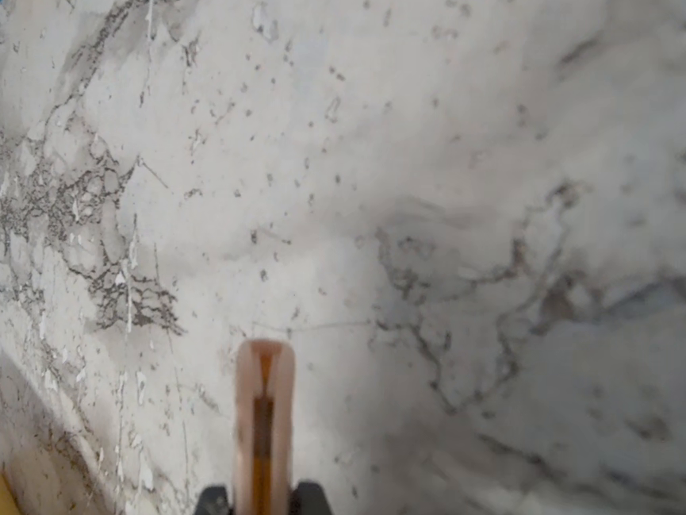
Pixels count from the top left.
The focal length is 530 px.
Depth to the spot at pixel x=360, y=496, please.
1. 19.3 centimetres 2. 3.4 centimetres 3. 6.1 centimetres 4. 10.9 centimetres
4. 10.9 centimetres

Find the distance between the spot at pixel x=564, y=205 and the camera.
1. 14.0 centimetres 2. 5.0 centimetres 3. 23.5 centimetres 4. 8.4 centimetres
4. 8.4 centimetres

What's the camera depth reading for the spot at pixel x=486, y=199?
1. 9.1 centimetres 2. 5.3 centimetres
1. 9.1 centimetres

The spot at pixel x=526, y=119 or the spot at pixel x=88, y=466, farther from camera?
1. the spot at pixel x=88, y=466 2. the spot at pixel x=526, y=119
1. the spot at pixel x=88, y=466

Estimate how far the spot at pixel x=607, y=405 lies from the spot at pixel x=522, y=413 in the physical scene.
1.2 centimetres

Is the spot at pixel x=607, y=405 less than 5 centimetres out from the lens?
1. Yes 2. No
2. No

